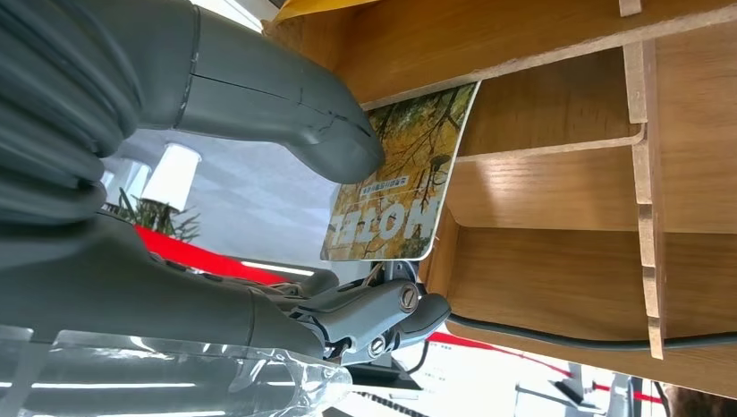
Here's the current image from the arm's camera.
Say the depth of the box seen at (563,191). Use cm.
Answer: 19.8 cm, roughly.
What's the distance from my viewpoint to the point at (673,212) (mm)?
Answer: 181 mm from the camera.
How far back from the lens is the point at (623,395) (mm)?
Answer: It's roughly 1536 mm from the lens.
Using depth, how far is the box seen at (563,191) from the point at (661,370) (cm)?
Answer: Approximately 9.1 cm.
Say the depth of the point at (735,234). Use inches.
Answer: That's 7.0 in.
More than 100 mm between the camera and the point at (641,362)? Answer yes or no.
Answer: yes
